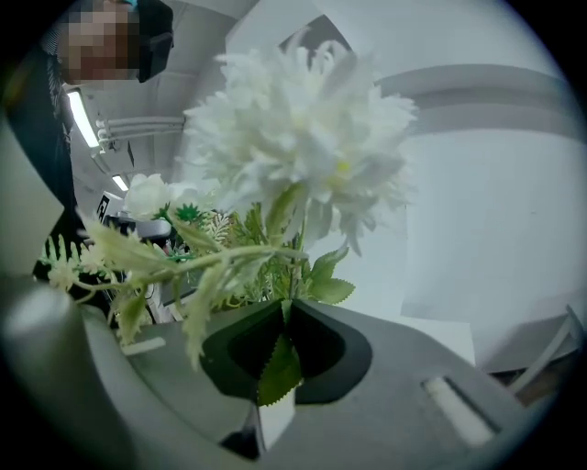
[INFO] viewer distance to the point at (174, 140) (m): 1.79
[INFO] camera range to the point at (370, 306) (m): 0.41
[INFO] the point at (399, 249) distance from the point at (370, 306) (m): 0.23
[INFO] the point at (180, 168) range from camera (m): 1.72
[INFO] far object the point at (407, 301) vs the point at (399, 249): point at (407, 301)
[INFO] distance the point at (174, 140) to the point at (407, 301) (m): 3.49
